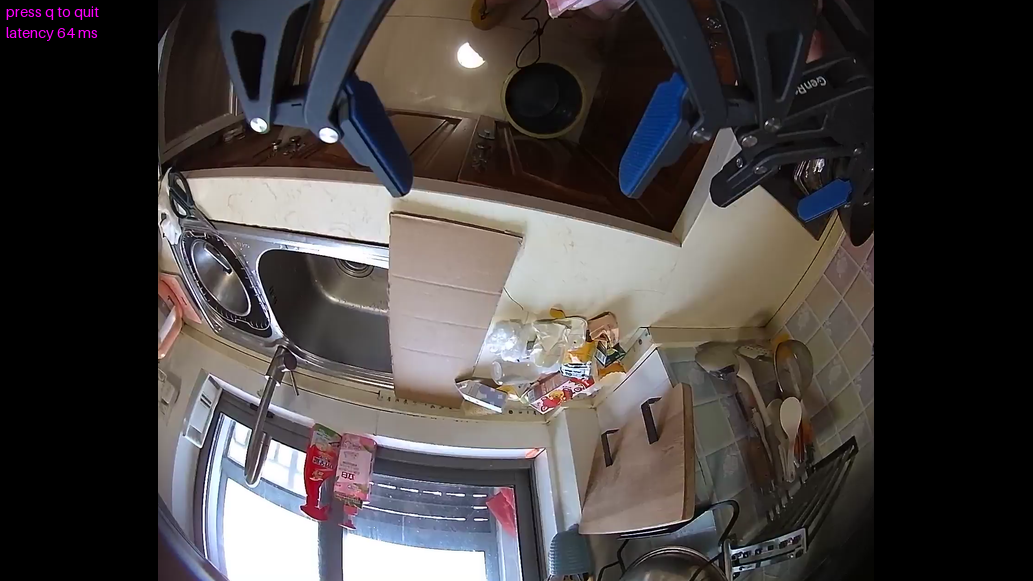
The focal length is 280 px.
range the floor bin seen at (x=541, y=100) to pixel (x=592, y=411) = 0.967m
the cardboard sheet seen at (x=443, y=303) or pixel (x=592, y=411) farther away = Pixel (x=592, y=411)
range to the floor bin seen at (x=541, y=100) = 0.800m
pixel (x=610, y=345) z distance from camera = 0.465m
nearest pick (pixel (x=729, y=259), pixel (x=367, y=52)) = Pixel (x=729, y=259)
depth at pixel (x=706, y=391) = 0.417m
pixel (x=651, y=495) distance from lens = 0.293m
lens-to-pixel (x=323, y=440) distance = 0.520m
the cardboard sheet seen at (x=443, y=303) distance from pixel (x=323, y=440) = 0.544m
